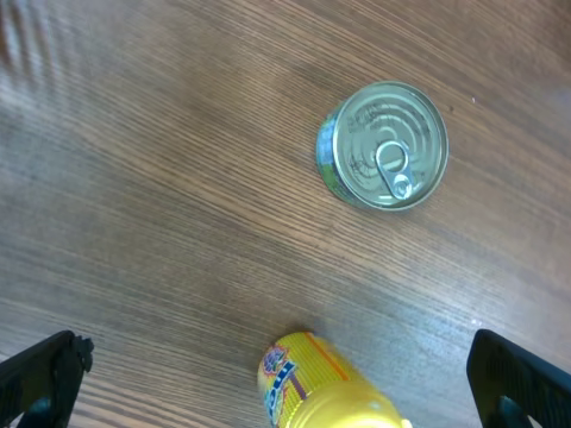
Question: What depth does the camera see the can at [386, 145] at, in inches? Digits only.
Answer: 9.1

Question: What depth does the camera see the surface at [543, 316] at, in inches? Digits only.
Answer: 12.1

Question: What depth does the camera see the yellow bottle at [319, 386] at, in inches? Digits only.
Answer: 7.2

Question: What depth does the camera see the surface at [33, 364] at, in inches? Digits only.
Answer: 3.0

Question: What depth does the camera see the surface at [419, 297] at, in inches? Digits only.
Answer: 10.9

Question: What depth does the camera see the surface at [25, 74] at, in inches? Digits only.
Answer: 8.1

